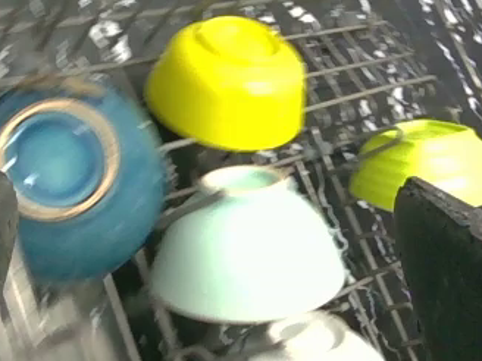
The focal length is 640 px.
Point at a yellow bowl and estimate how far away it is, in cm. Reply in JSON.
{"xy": [227, 84], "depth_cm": 40.1}
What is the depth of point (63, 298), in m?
0.407
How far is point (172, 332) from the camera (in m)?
0.433
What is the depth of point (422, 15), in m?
0.748
